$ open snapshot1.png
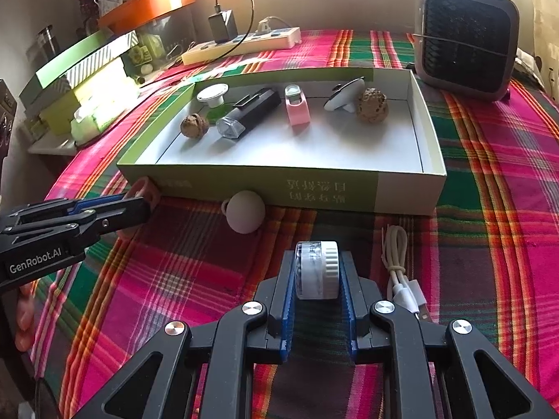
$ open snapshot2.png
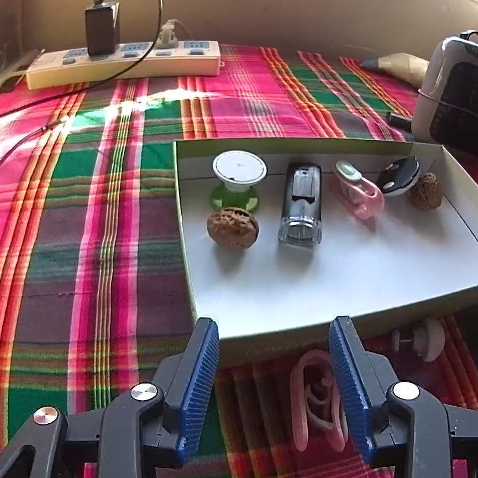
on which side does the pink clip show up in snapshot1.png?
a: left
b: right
a: left
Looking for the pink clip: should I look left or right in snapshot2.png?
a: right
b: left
a: right
